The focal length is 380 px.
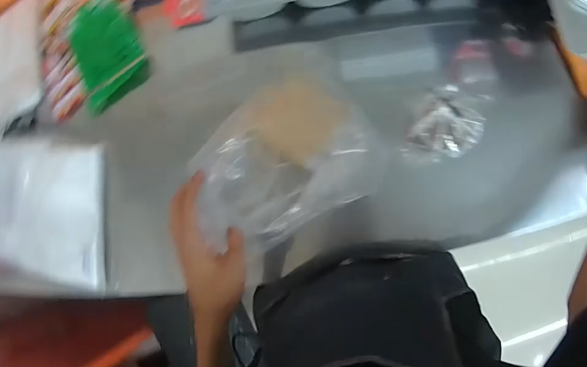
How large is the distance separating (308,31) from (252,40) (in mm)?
110

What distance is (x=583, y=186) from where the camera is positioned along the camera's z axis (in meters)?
0.55

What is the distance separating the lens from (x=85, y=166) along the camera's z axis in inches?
22.79

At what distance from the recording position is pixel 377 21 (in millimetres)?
632

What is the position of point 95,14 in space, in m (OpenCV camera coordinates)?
(-0.390, -0.309, 0.599)

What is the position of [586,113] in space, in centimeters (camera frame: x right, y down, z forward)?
(53.1, -11.5, 52.5)

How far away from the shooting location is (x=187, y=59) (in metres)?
1.05

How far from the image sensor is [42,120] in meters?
0.64

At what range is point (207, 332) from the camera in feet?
1.18

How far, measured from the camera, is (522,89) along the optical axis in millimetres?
646

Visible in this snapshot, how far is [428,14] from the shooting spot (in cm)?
62.1

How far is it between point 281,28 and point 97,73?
0.36m

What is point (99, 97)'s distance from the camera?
62.4cm

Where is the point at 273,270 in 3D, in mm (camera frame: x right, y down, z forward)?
(-43, 182, 775)
